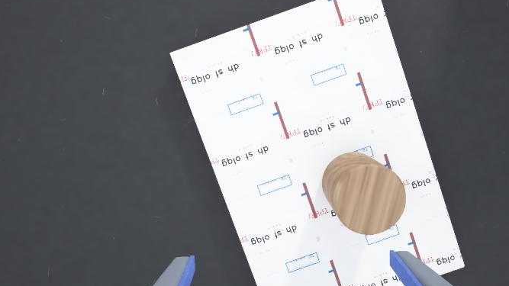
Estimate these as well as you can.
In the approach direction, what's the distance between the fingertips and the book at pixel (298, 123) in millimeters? 117
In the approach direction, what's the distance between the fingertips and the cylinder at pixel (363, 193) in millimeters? 81
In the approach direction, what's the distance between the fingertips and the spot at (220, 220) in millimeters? 133
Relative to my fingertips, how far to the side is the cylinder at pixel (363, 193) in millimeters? right 51
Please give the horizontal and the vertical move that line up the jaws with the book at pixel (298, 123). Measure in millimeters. right 16 and up 32
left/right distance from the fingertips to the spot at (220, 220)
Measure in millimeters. left 41
